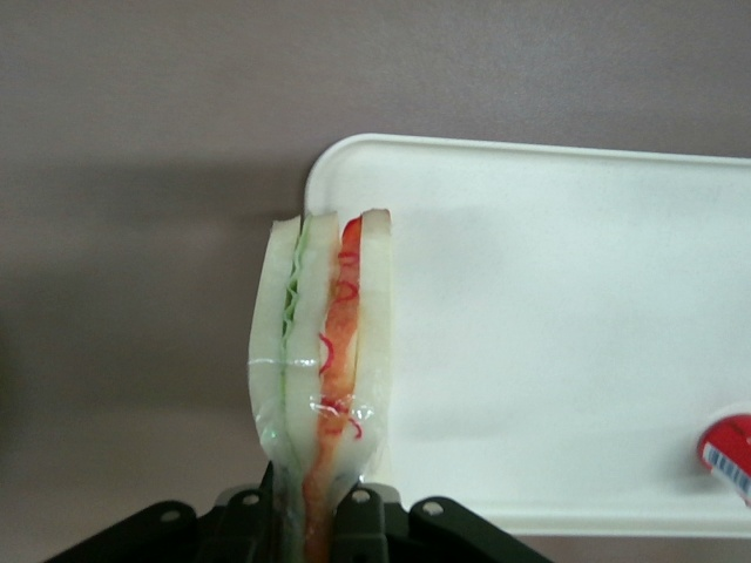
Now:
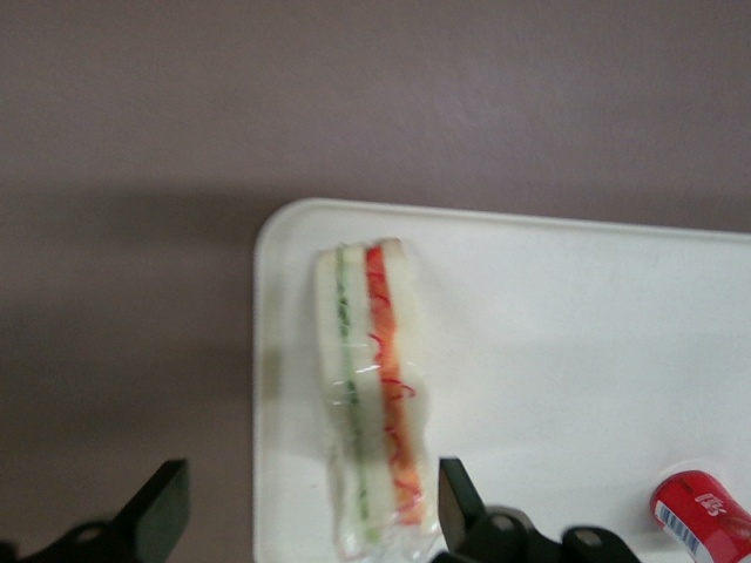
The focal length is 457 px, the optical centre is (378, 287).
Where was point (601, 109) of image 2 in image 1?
[667, 29]
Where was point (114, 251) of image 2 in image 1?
[162, 192]
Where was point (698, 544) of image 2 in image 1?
[749, 484]
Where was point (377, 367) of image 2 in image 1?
moved
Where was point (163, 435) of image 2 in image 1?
[214, 378]
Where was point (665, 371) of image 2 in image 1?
[720, 312]
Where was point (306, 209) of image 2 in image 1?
[354, 145]
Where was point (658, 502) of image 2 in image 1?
[707, 445]
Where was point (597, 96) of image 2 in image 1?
[664, 15]
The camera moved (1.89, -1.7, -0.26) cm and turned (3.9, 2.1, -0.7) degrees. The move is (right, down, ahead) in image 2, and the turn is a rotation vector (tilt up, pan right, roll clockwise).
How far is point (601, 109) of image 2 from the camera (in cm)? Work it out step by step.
In image 1: (667, 29)
Lens distortion: small
Corrected for the turn = (667, 29) rotated by (-3.9, -2.1, 0.7) degrees = (638, 77)
Disparity in x = 638 − 601 = 37 px
Pixels from centre = 638 − 378 = 260 px
Depth = (focal length × move right − pixels from centre × move ahead) / disparity = (457 × 1.89 − 260 × (-0.26)) / 37 = (863.73 − (-67.6)) / 37 = 931.33 / 37 = 25.2 cm
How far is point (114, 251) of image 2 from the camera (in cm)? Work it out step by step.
In image 1: (162, 192)
Lens distortion: small
Corrected for the turn = (162, 192) rotated by (-3.9, -2.1, 0.7) degrees = (145, 220)
Disparity in x = 145 − 114 = 31 px
Pixels from centre = 145 − 378 = -233 px
Depth = (focal length × move right − pixels from centre × move ahead) / disparity = (457 × 1.89 − (-233) × (-0.26)) / 31 = (863.73 − 60.58) / 31 = 803.15 / 31 = 25.9 cm
